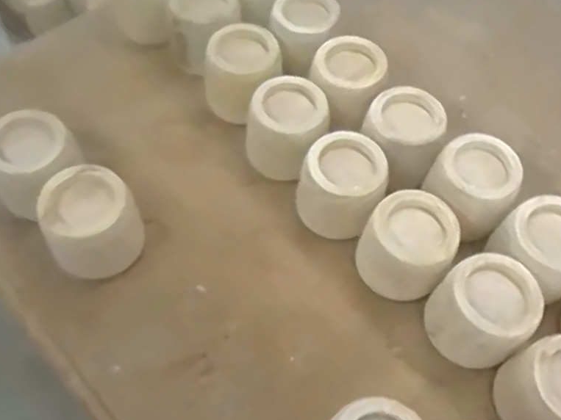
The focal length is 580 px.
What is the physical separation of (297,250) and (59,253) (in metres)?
0.348

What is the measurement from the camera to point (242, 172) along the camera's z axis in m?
0.987

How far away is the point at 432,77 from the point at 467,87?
0.069m

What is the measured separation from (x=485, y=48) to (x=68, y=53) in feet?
2.550

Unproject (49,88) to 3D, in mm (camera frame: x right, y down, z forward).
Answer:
(-415, -218, 1041)

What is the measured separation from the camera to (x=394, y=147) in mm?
898

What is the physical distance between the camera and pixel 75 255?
780 mm

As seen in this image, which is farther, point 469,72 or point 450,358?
point 469,72

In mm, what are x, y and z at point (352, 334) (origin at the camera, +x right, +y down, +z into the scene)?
(105, 182, 840)

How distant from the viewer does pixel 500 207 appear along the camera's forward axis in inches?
33.30

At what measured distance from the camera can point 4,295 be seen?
849 mm

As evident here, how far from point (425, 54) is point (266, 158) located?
42.8 cm

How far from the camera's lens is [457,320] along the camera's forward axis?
0.758m

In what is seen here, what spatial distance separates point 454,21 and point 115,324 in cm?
83.4

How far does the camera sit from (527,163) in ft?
3.266

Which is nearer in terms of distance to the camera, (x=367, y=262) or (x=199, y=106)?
(x=367, y=262)

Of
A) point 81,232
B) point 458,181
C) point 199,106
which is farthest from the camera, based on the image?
point 199,106

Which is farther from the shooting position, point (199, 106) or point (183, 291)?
point (199, 106)

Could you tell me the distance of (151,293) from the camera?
87.9cm

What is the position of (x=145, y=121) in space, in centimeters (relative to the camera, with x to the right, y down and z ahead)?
(-24.3, -16.0, 104.6)

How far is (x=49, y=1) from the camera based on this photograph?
69.57 inches

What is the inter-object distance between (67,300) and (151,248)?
0.489ft

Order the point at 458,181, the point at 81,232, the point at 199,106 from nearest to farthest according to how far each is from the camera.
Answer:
the point at 81,232 < the point at 458,181 < the point at 199,106
